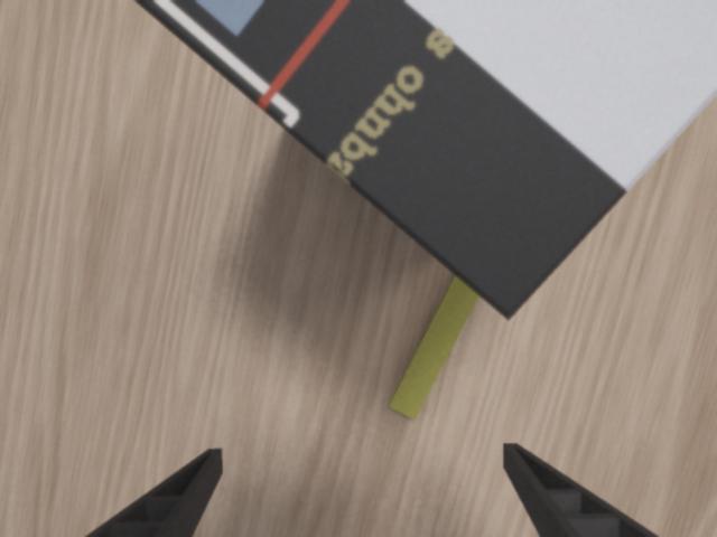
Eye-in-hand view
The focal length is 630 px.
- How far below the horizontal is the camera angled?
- about 81 deg
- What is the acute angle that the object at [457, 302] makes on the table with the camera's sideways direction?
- about 64 deg
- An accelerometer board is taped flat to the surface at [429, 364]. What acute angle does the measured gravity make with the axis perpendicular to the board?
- about 0 deg
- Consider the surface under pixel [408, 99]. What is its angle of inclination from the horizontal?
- about 0 deg
